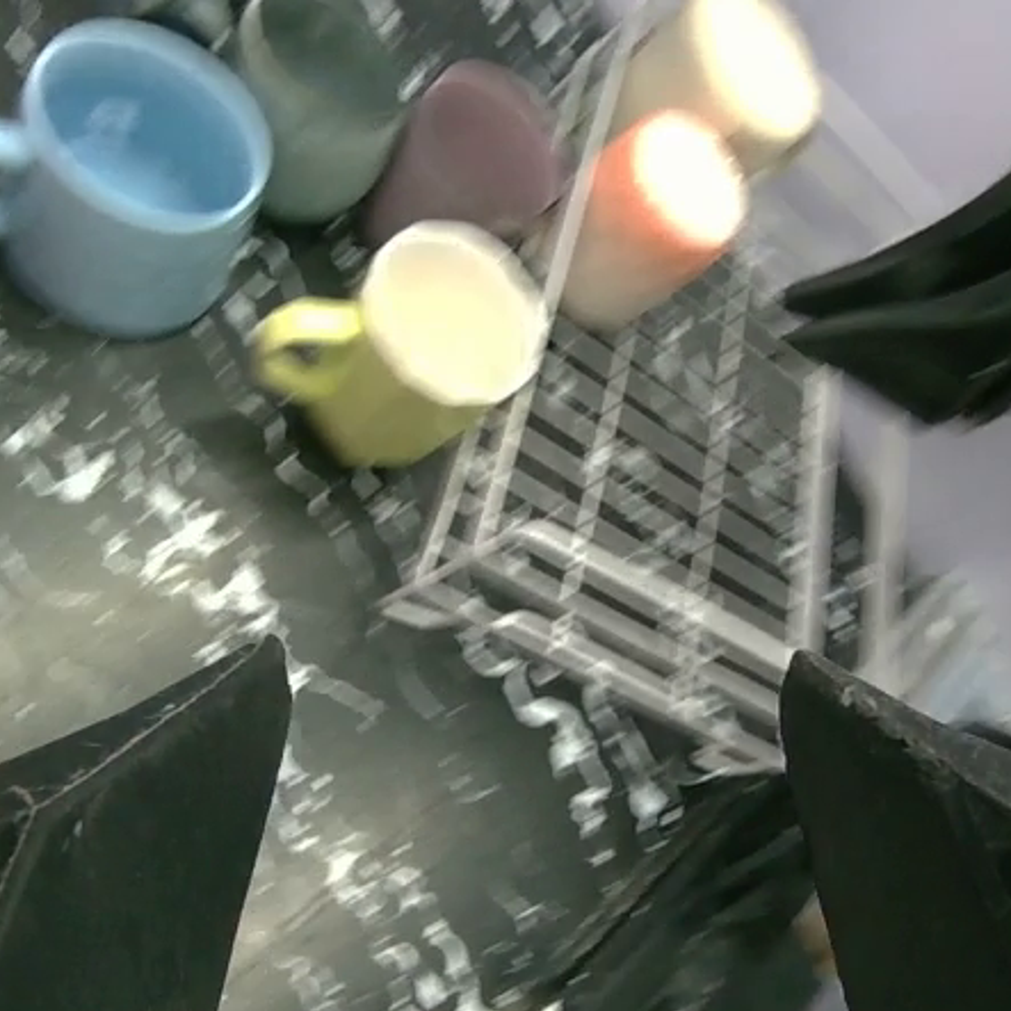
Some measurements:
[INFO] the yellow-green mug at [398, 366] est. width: 0.075 m
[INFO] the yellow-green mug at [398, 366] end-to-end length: 0.125 m
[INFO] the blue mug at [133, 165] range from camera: 0.397 m
